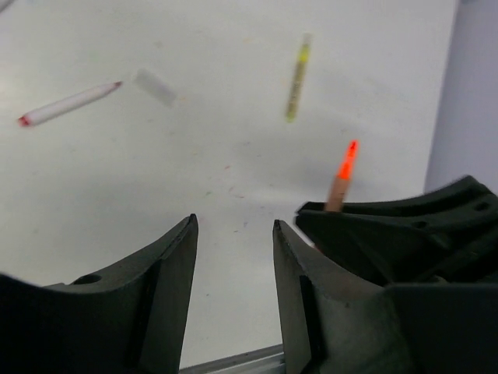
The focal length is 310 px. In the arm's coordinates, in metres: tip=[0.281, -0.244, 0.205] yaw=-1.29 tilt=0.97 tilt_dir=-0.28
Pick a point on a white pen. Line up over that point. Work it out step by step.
White pen: pixel (71, 103)
Where the gripper would land: (123, 189)
Offset right in the picture ≈ -0.043 m
Offset up in the picture ≈ 0.079 m
Picture right, in the arm's axes = (cos(yaw), sin(yaw)) = (cos(-1.29), sin(-1.29)) = (0.277, -0.961)
Picture up, in the arm's axes = (-sin(yaw), cos(yaw)) = (0.961, 0.277)
Move = offset right × picture right + offset up × picture up = -0.043 × (0.277, -0.961) + 0.079 × (0.961, 0.277) = (0.064, 0.063) m
New position = tip + move = (0.281, -0.244) + (0.064, 0.063) = (0.345, -0.181) m
Length of the move = √(0.064² + 0.063²) = 0.090 m
Lined up before moving (within 0.02 m)? 0.090 ≥ 0.02, so no
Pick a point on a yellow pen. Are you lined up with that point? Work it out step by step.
Yellow pen: pixel (303, 56)
Where the gripper would land: (123, 189)
Offset right in the picture ≈ 0.235 m
Offset up in the picture ≈ 0.169 m
Picture right, in the arm's axes = (cos(yaw), sin(yaw)) = (cos(-1.29), sin(-1.29)) = (0.277, -0.961)
Picture up, in the arm's axes = (-sin(yaw), cos(yaw)) = (0.961, 0.277)
Move = offset right × picture right + offset up × picture up = 0.235 × (0.277, -0.961) + 0.169 × (0.961, 0.277) = (0.228, -0.179) m
New position = tip + move = (0.281, -0.244) + (0.228, -0.179) = (0.509, -0.423) m
Length of the move = √(0.228² + (-0.179)²) = 0.290 m
Lined up (within 0.02 m)? 0.290 ≥ 0.02, so no
